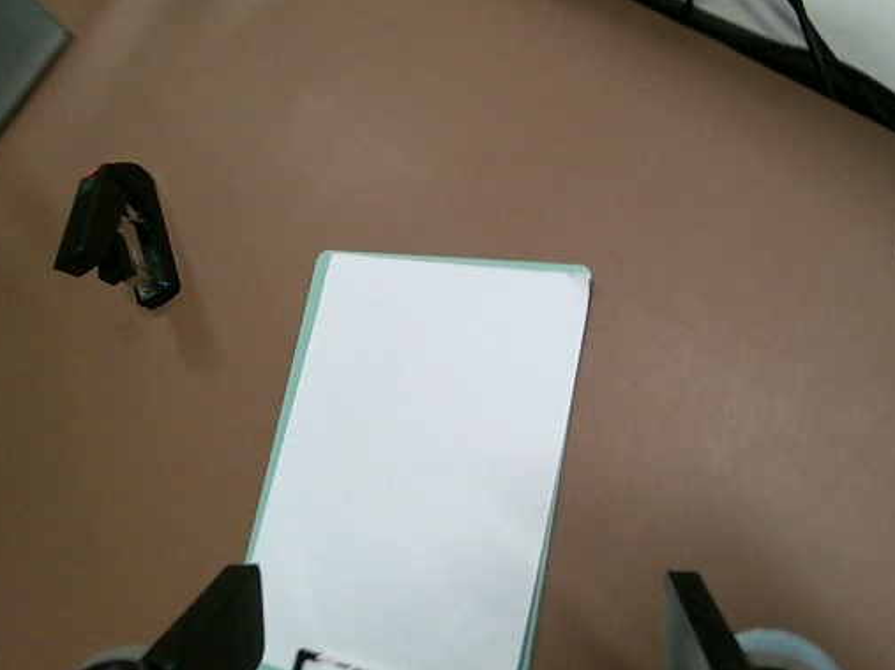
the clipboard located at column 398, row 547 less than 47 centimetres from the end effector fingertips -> Yes.
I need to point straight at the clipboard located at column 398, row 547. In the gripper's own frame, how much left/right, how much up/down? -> 6.4 centimetres left, then 11.2 centimetres down.
